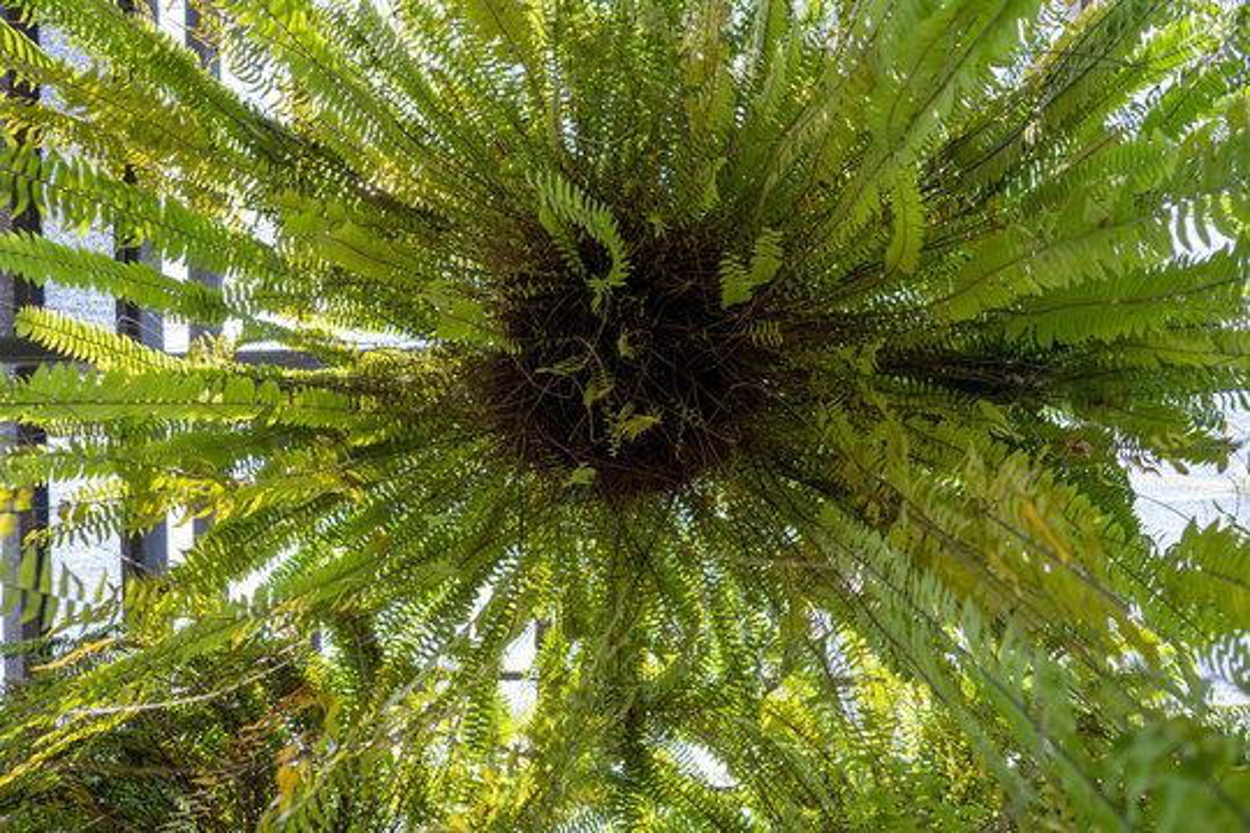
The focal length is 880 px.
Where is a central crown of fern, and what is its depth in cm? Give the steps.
Location: (626, 350)
Opposite edges: (487, 413), (778, 264)
Apparent size = sqrt((778 - 487)^2 + (413 - 264)^2) = 327 px
Physical size ≈ 29.0 cm
Depth = focal length * physical size / apparent size = 880 * 29.0 / 327 = 78.0 cm
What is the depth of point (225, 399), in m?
0.72
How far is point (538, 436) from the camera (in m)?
0.81
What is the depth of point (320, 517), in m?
0.87
